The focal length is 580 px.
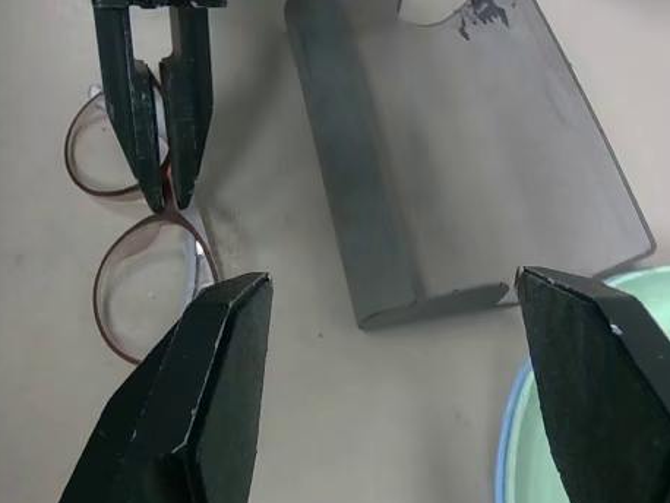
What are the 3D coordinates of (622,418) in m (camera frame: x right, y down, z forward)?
(0.035, 0.020, 0.070)

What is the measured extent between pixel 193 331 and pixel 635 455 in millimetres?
55

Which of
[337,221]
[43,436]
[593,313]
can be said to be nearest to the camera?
[593,313]

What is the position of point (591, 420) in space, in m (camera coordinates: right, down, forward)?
(0.034, 0.022, 0.076)

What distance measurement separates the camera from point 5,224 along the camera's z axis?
0.21 metres

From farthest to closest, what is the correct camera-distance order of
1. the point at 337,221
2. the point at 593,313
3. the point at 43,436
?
the point at 337,221 → the point at 43,436 → the point at 593,313

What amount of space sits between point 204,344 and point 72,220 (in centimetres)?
17.3

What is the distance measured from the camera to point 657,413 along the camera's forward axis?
64 mm

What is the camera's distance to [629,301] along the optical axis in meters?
0.08

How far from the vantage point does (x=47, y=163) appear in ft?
0.74

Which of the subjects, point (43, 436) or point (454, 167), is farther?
point (454, 167)

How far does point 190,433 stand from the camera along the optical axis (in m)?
0.06

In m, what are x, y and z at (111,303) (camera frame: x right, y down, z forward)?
(-0.084, 0.020, 0.216)

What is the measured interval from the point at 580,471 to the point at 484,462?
0.15 metres

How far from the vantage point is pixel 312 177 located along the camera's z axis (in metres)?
0.25

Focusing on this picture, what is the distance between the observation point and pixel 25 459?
0.625 ft

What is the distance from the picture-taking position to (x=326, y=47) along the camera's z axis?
26.2cm

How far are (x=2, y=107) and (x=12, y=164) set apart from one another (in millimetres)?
27

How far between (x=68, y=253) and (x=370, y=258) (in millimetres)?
117

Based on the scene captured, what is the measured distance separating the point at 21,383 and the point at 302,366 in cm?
9.8

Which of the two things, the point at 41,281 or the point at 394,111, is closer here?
the point at 41,281

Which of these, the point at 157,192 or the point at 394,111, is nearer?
the point at 157,192

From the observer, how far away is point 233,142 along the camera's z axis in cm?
24.7
